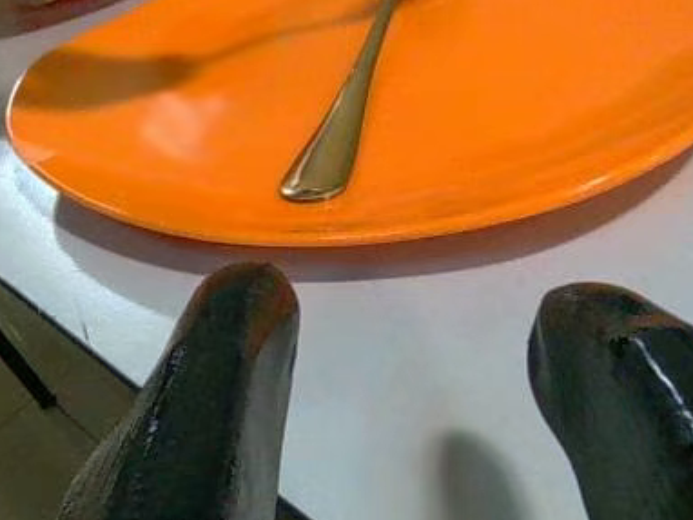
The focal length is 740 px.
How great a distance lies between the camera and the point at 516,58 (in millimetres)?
245

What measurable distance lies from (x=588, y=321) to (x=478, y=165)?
0.128 m

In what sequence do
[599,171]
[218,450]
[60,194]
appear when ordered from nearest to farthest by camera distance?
[218,450] → [599,171] → [60,194]

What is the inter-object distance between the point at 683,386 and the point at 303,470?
0.102 m

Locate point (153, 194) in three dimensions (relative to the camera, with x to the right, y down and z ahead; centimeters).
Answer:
(-5.8, -2.0, 22.2)

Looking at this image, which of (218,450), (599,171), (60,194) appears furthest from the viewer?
(60,194)

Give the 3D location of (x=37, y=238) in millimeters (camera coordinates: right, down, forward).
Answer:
(-97, -7, 232)

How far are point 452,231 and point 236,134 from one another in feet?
0.311

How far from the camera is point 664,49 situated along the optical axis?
0.226 meters

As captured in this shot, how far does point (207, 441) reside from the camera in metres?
0.063

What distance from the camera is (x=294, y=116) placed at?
0.247 meters

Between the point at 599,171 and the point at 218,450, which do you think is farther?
the point at 599,171

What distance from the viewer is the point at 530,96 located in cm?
22.8

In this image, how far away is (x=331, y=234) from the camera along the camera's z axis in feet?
0.620

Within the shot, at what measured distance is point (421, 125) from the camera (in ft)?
0.752

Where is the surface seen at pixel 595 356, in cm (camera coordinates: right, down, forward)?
(2.7, 1.0, 8.0)

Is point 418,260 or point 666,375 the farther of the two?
point 418,260

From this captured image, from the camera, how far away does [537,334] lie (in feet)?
0.337

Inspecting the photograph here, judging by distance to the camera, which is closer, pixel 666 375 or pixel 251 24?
pixel 666 375

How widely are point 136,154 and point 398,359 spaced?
122 mm

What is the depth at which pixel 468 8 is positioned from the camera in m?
0.274

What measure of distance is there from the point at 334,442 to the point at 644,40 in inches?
6.47

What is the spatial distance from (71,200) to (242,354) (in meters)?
0.188
